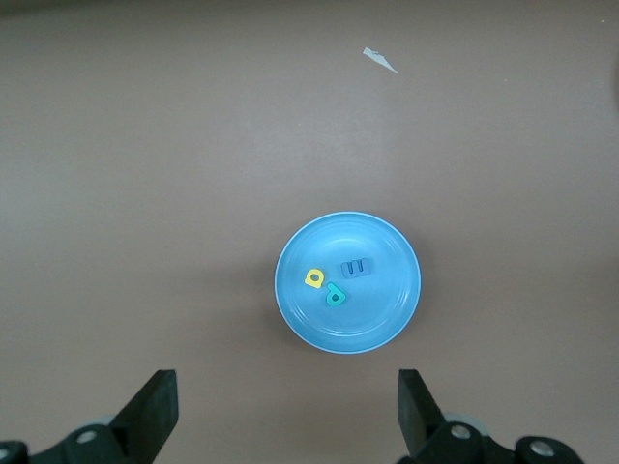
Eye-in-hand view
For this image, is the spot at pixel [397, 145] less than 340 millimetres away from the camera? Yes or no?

no

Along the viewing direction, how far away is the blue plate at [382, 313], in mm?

525 millimetres

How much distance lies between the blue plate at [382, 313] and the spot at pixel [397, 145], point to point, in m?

0.233 metres

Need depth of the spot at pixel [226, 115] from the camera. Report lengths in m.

0.507 metres

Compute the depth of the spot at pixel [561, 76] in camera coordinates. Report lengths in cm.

49.5 centimetres

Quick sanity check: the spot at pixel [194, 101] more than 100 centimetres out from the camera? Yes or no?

no

